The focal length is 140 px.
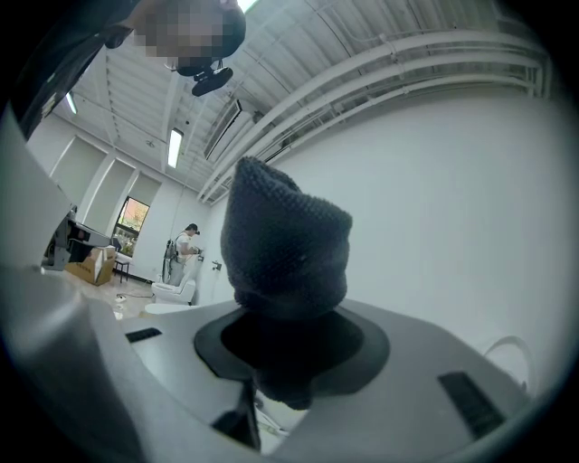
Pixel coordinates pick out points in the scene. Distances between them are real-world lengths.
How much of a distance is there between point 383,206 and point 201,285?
2753 mm

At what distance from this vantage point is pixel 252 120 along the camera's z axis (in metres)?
1.233

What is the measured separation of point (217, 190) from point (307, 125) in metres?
2.503

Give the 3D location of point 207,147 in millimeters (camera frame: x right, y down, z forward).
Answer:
(-1316, -1237, 1728)

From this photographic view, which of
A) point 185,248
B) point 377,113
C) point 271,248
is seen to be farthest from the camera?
point 185,248

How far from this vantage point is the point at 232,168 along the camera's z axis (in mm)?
1926

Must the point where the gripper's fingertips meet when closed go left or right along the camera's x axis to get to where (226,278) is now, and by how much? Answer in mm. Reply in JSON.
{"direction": "left", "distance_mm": 782}

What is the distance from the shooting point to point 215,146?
5.467 feet

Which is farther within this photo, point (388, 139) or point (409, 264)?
point (388, 139)

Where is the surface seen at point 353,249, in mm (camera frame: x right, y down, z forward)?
(304, 106, 660)

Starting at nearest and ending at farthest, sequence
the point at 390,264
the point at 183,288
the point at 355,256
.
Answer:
the point at 390,264
the point at 355,256
the point at 183,288

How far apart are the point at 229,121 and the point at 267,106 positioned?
1.539 ft

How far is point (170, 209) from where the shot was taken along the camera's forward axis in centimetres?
275.8

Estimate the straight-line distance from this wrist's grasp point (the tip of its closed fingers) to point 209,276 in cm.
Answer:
233.3

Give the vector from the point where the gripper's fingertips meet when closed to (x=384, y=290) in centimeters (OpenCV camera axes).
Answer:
(39.7, 21.3, 38.4)

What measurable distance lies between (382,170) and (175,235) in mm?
4099

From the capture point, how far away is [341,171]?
903mm

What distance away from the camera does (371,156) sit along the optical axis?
0.771 metres

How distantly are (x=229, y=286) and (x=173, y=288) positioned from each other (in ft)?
4.680

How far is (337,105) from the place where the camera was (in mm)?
913

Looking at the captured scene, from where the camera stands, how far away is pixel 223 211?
2.556 meters

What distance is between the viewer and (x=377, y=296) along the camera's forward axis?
50.2cm

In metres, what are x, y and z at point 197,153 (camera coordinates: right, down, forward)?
(-1.806, -1.419, 2.091)

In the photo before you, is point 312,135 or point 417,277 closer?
point 417,277

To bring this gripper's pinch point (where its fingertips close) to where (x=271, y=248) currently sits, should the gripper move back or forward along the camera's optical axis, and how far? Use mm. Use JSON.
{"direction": "back", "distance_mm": 45}

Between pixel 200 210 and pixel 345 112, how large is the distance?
151.15 inches

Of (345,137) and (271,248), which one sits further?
(345,137)
